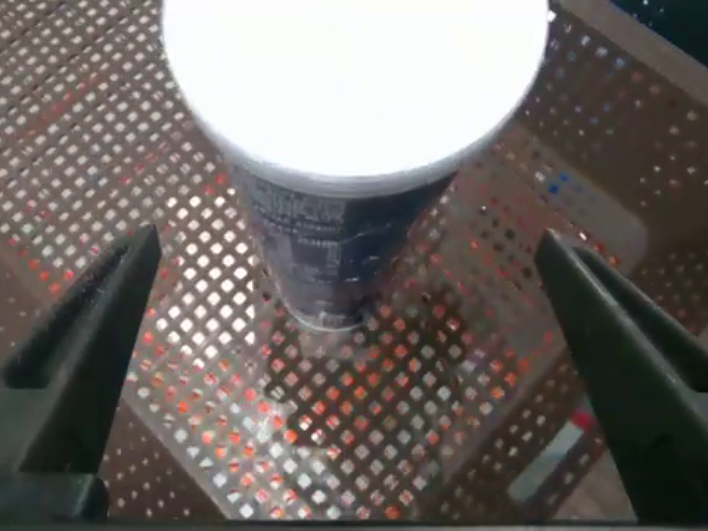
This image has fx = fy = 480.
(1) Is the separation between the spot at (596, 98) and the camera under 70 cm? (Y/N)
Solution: Y.
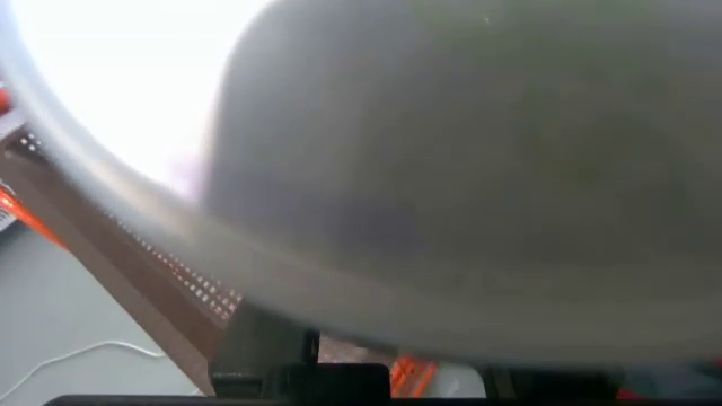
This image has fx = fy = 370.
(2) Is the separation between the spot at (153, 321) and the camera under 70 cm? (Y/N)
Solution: Y.
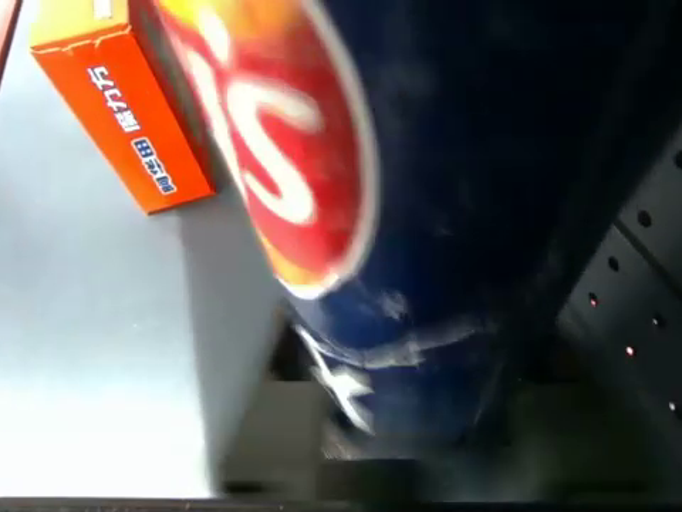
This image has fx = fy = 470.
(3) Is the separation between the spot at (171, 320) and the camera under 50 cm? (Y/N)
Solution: Y.
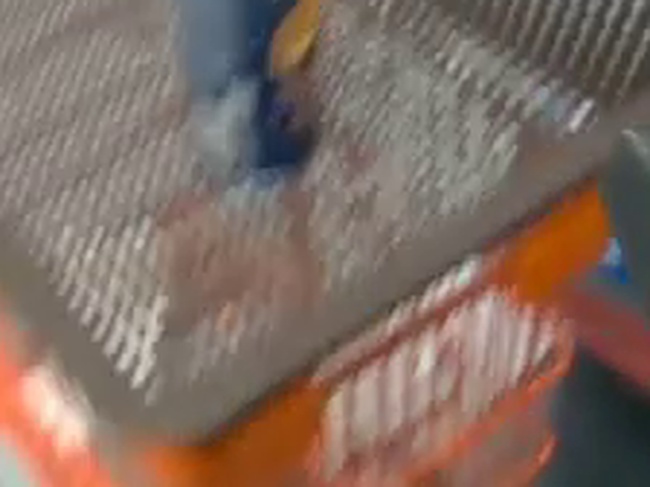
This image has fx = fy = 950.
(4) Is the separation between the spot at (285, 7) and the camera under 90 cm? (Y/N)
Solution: Y.
